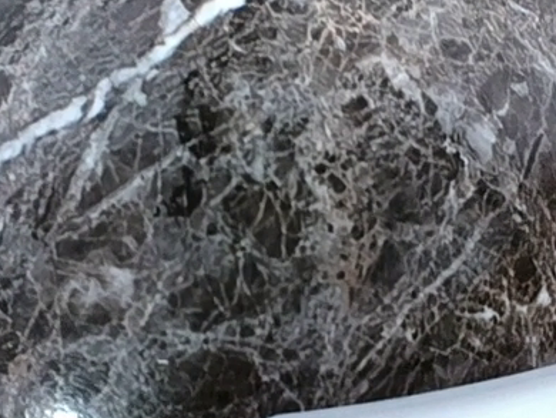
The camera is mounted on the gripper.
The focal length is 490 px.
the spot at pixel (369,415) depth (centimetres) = 11
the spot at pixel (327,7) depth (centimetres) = 14
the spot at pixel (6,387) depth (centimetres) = 11
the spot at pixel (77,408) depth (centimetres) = 11
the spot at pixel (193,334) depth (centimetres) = 12
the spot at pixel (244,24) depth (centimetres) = 13
